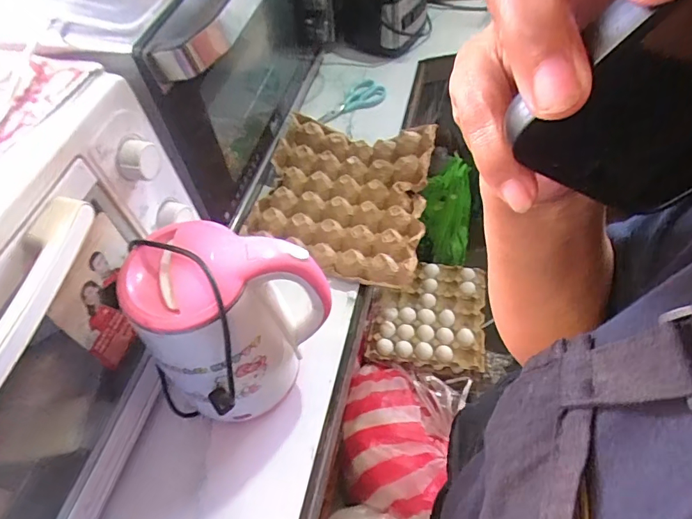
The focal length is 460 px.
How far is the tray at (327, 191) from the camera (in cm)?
74.4
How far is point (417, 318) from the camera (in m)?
1.169
